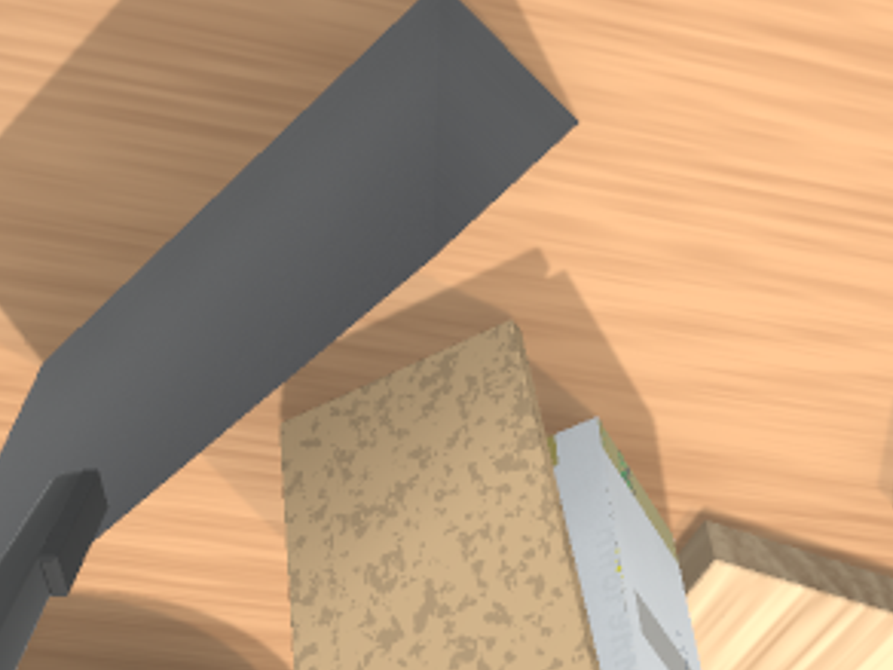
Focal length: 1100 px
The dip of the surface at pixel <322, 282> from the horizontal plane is 90 degrees.
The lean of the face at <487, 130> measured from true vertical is 0 degrees.
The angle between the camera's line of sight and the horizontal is 53 degrees.
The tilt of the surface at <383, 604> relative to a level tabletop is 73 degrees.
